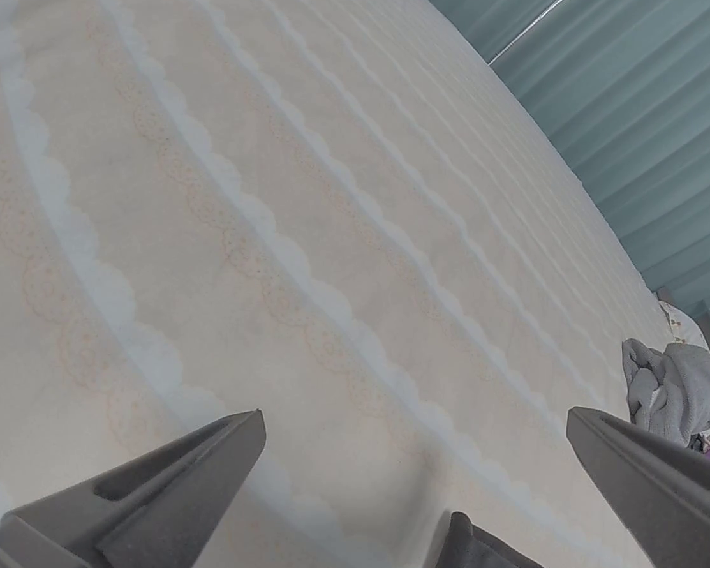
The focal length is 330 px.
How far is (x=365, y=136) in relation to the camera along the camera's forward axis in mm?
247

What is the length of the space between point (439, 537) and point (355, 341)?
105 mm

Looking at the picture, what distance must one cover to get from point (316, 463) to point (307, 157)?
167 millimetres

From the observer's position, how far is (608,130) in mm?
987

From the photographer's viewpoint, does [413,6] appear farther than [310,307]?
Yes

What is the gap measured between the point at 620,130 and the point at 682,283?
78.5 centimetres

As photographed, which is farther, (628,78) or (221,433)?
(628,78)

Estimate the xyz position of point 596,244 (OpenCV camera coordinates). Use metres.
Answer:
(0.521, -0.080, 0.596)

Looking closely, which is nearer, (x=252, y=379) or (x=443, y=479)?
(x=252, y=379)

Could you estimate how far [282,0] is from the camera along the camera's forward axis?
27.9 cm

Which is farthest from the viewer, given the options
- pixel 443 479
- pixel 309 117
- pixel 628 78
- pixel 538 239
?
pixel 628 78

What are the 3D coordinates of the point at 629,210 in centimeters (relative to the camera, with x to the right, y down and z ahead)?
(115.1, -30.0, 107.9)

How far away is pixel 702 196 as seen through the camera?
855 mm

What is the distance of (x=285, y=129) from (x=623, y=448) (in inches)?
8.87

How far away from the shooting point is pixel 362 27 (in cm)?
36.3

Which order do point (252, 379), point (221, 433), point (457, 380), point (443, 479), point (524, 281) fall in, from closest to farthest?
1. point (221, 433)
2. point (252, 379)
3. point (443, 479)
4. point (457, 380)
5. point (524, 281)

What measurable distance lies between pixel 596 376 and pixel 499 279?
184mm

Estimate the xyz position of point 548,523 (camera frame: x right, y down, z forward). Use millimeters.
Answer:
(121, 165, 171)

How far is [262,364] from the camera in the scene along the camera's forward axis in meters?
0.133

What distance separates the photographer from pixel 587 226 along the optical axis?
621mm

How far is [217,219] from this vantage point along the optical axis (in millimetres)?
149

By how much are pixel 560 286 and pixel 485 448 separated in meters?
0.257

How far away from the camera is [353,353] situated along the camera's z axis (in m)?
0.159
